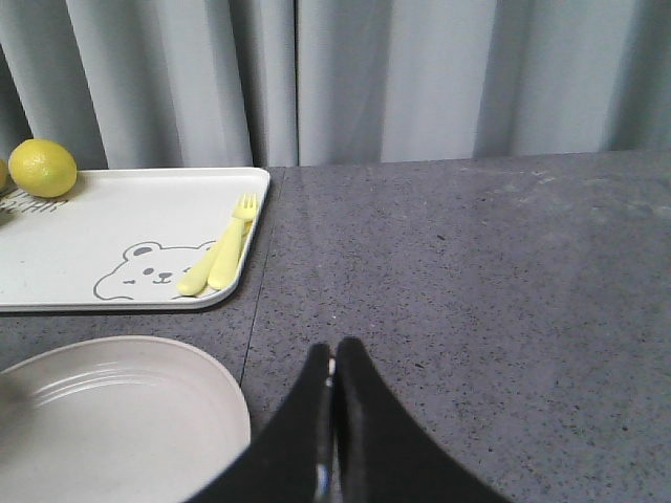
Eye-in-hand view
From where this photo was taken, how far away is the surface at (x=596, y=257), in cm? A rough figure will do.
47 cm.
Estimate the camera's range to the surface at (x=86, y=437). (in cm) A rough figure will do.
Roughly 32 cm from the viewpoint.
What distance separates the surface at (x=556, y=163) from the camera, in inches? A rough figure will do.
25 in.
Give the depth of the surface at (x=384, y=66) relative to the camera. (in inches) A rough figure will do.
Depth: 25 in.
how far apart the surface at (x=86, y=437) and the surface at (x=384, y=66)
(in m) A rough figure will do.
Estimated: 0.50 m.
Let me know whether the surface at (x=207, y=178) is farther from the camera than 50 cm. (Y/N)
Y
